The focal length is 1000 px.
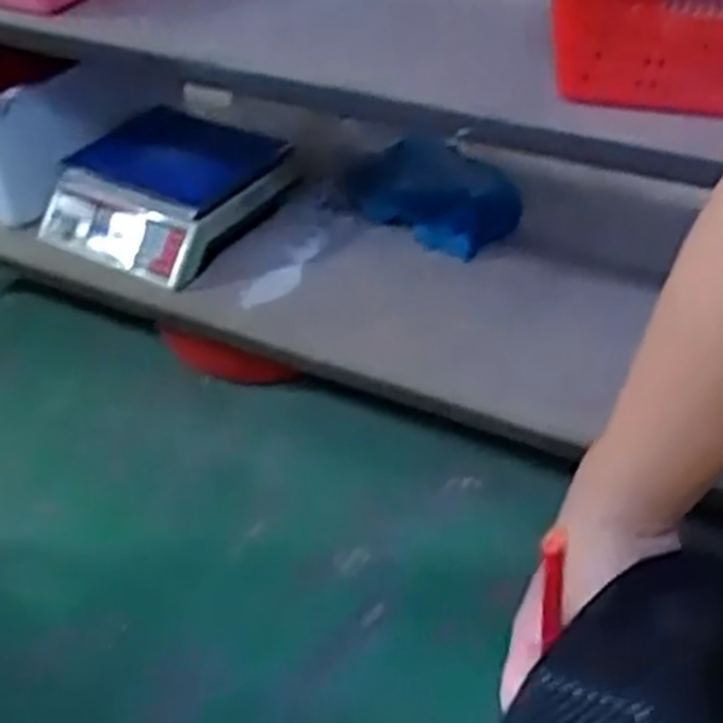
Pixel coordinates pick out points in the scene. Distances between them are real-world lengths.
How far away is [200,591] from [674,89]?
0.805 metres

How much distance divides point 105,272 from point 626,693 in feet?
3.976

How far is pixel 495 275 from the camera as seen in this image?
1310 millimetres

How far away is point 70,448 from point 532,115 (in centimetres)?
79.1

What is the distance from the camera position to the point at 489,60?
119.8 centimetres

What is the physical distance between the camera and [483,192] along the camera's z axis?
1.370 metres

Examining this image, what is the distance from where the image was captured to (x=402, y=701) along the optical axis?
1.117m

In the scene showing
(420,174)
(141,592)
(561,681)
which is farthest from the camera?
(420,174)

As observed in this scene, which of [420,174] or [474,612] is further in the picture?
[420,174]

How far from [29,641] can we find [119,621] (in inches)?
4.26

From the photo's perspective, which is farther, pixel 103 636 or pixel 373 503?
pixel 373 503

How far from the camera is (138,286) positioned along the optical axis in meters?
1.397

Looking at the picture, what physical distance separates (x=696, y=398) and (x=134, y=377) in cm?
123.6

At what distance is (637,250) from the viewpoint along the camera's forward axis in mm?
1274

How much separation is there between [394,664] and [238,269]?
57.5cm

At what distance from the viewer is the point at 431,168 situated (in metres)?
1.411

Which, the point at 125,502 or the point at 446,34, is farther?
the point at 125,502

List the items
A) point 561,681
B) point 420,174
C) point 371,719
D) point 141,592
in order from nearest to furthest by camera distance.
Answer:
point 561,681, point 371,719, point 141,592, point 420,174

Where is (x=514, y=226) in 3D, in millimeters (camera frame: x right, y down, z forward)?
(207, -181, 1350)

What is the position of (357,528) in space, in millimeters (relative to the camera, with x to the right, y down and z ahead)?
(-5, 221, 1304)

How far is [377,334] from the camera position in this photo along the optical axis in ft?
4.244

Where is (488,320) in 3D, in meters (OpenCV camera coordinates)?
(0.159, -0.050, 1.245)

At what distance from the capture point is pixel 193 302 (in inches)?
53.76
